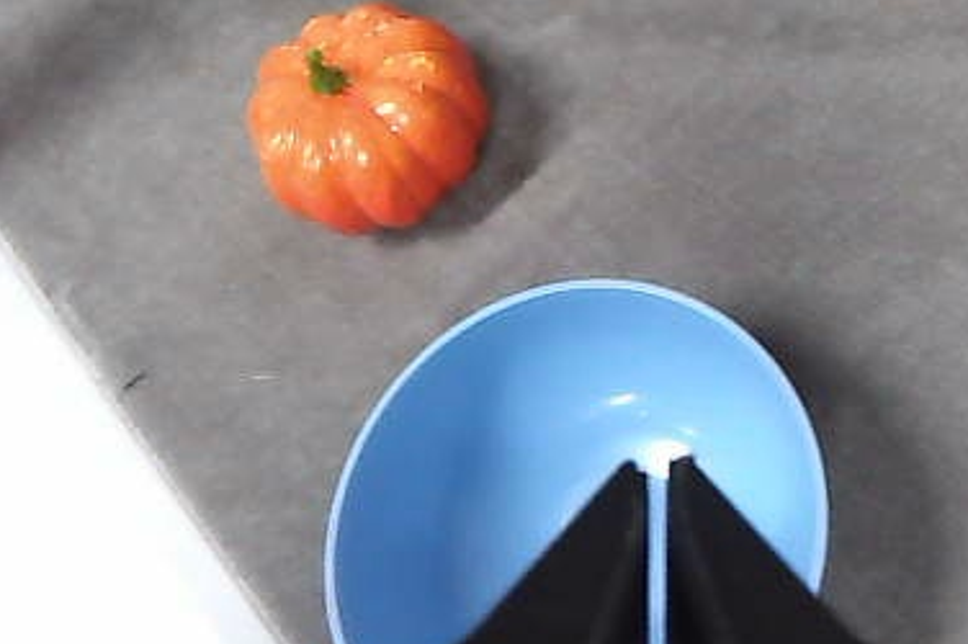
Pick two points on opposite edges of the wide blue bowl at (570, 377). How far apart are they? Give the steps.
True size ~ 13.2 cm
Edge pixels: (328, 536), (799, 402)
Size in the image = sqrt((799 - 328)**2 + (536 - 402)**2) = 490 px
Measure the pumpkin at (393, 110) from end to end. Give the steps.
True size ~ 7.9 cm
Edge pixels: (259, 153), (480, 83)
Size in the image = sqrt((480 - 259)**2 + (153 - 83)**2) = 232 px
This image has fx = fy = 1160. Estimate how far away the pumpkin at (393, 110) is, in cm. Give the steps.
Depth = focal length * true size / size in the image = 1160 * 7.9 / 232 = 39.5 cm
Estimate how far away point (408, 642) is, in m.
0.318
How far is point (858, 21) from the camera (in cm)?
41.8
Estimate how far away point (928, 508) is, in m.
0.334
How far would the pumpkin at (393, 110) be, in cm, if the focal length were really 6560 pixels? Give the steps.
Depth = focal length * true size / size in the image = 6560 * 7.9 / 232 = 223.4 cm
